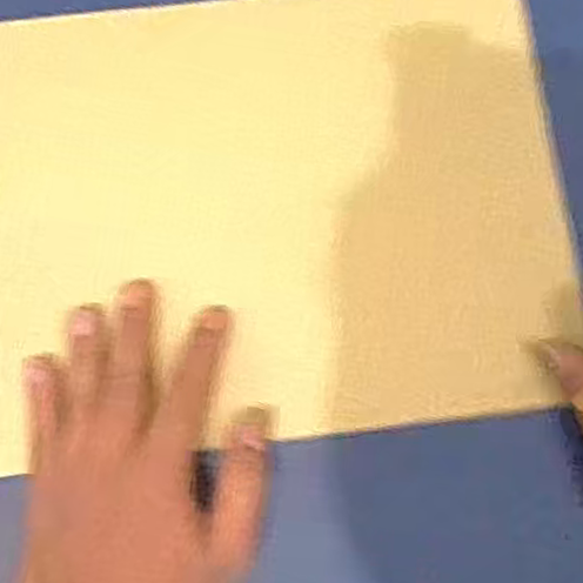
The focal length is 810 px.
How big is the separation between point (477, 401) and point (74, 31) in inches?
11.40

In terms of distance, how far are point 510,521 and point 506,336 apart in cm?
8.9

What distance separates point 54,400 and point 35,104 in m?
0.15

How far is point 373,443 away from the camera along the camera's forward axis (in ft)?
1.40

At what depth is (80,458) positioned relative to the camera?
38.1 centimetres

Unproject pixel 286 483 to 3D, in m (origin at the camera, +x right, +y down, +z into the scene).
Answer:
(-0.002, 0.094, 0.424)

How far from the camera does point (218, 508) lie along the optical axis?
37.7 centimetres

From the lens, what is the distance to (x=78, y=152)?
1.440 ft

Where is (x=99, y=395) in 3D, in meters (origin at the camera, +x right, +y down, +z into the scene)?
(-0.089, 0.047, 0.394)

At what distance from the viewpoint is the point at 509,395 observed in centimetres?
40.3

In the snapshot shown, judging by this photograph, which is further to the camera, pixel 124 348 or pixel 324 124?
pixel 324 124

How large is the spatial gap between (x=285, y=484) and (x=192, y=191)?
0.16 meters

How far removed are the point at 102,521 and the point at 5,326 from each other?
0.380 ft

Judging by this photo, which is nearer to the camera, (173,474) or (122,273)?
(173,474)

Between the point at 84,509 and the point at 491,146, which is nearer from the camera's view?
the point at 84,509

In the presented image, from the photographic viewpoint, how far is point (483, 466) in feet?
1.37

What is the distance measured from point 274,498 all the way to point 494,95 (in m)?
0.24

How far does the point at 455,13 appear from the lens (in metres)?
0.43

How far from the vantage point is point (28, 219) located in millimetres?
433

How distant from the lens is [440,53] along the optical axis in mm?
432

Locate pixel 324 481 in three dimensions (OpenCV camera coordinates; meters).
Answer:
(0.017, 0.094, 0.426)
